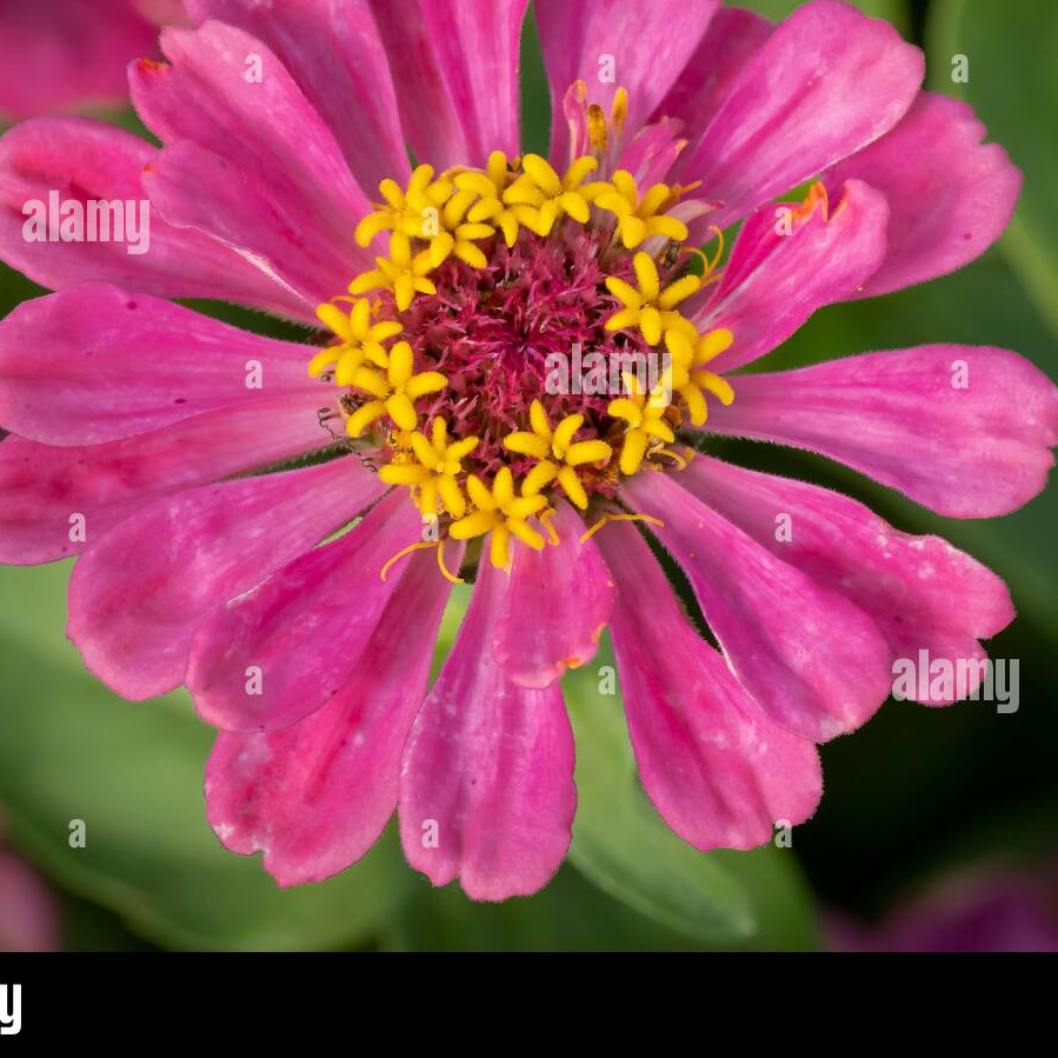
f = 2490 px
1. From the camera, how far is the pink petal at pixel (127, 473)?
156 millimetres
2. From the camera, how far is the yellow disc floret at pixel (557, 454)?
159 millimetres
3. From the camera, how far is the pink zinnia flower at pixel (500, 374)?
164 millimetres
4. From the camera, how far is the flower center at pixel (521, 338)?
165 millimetres
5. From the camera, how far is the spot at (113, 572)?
150 millimetres
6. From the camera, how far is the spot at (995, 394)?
153 millimetres
